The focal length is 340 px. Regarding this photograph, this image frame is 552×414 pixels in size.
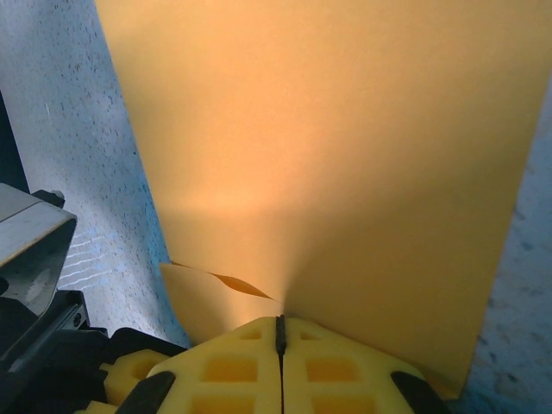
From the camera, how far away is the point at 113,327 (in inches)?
11.59

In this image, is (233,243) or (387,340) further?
(233,243)

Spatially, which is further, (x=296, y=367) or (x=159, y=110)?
(x=159, y=110)

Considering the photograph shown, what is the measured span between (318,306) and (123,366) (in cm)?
8.4

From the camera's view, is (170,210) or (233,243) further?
(170,210)

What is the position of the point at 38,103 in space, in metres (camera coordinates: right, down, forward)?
(-0.216, -0.096, 0.302)

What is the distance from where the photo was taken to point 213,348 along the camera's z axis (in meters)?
0.07

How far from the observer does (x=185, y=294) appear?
14.5cm

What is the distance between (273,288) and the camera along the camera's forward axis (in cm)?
9.5

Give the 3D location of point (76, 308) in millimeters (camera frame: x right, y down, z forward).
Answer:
(-92, 45, 153)

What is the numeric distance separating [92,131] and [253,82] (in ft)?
0.50

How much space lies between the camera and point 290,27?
0.222ft

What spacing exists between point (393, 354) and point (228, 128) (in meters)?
0.07

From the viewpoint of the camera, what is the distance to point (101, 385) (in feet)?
0.38

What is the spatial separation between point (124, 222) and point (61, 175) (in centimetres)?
16.0

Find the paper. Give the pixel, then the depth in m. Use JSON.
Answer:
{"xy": [328, 155], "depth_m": 0.070}

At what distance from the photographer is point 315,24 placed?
6.3 cm

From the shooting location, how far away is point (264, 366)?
0.07 metres
